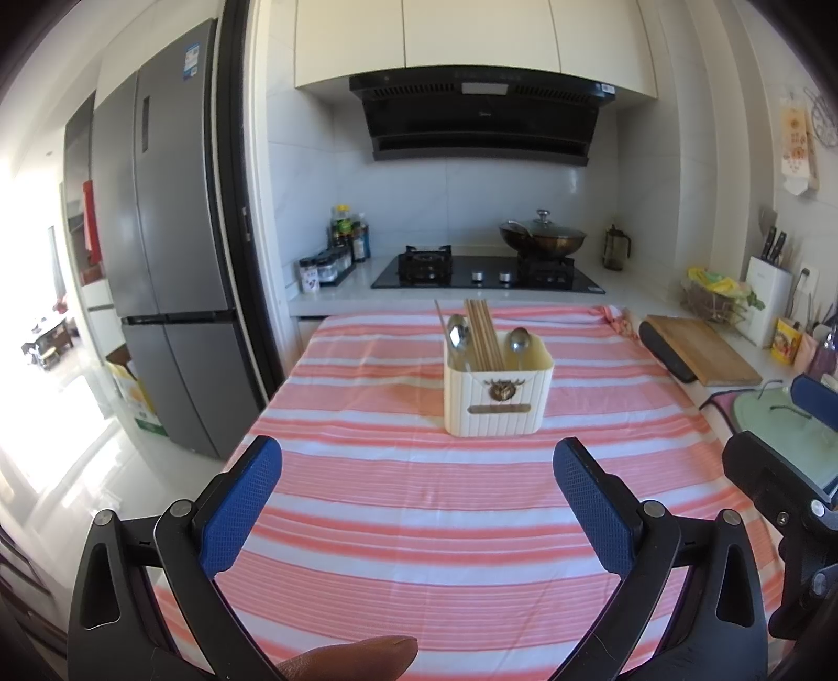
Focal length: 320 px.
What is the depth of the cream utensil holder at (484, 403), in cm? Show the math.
Physical size ≈ 15.9 cm
Edges: (443, 384), (550, 384)
Apparent size = 550 - 443 = 107 px
Depth = focal length · physical size / apparent size = 320 · 15.9 / 107 = 47.6 cm
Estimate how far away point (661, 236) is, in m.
0.863
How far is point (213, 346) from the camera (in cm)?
100.7
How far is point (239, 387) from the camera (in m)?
1.078
